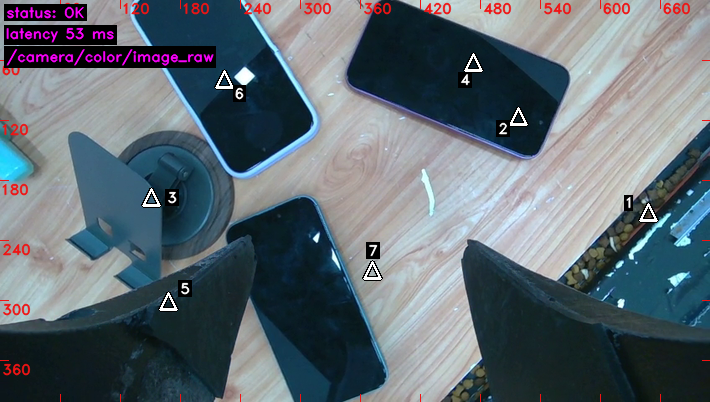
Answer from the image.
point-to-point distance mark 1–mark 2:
0.128 metres
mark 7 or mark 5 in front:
Mark 5
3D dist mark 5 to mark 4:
0.241 metres
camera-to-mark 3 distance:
0.193 metres
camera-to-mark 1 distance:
0.269 metres
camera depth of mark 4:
0.250 metres
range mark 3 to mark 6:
0.105 metres
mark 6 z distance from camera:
0.254 metres
